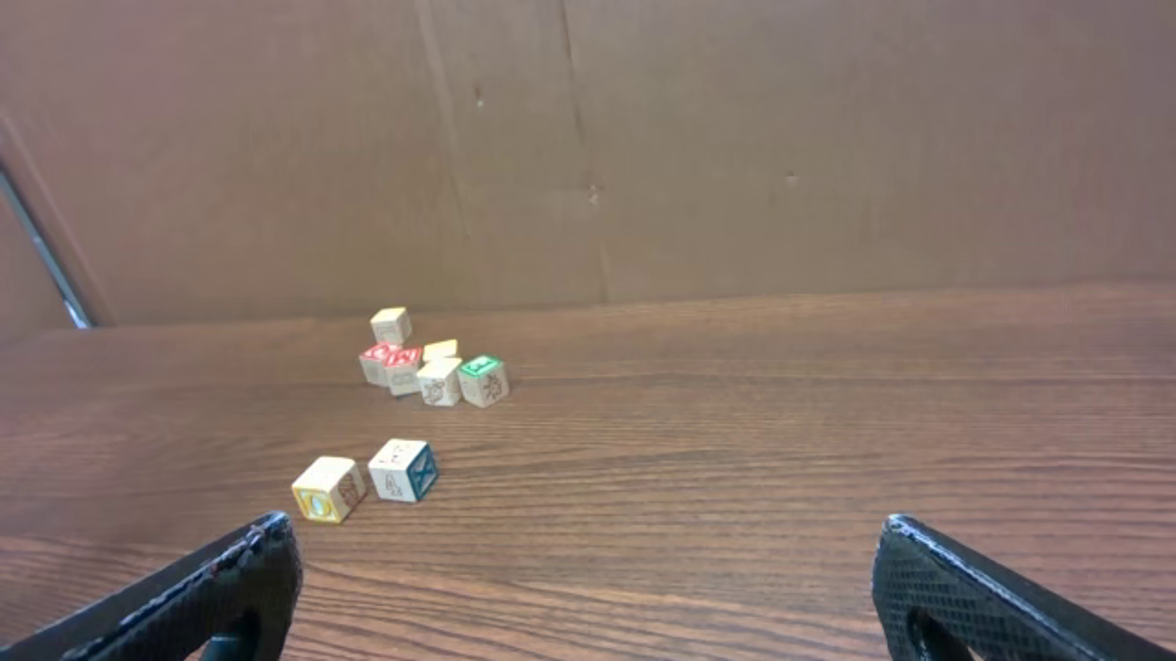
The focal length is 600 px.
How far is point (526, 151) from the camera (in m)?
0.603
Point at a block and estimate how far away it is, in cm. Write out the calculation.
Pixel: (327, 487)
Endpoints: (304, 515), (355, 464)
Size in pixels = √((355 - 304)² + (515 - 464)²) = 72 px
Real size ≈ 4.8 cm
Distance from the camera = focal length × real size / size in pixels = 600 × 4.8 / 72 = 40.0 cm
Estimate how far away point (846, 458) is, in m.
0.374
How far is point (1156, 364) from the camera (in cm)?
40.9
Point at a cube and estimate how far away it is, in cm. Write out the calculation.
Pixel: (484, 373)
Endpoints: (462, 392), (504, 370)
Size in pixels = √((504 - 462)² + (392 - 370)²) = 47 px
Real size ≈ 4.0 cm
Distance from the camera = focal length × real size / size in pixels = 600 × 4.0 / 47 = 51.1 cm
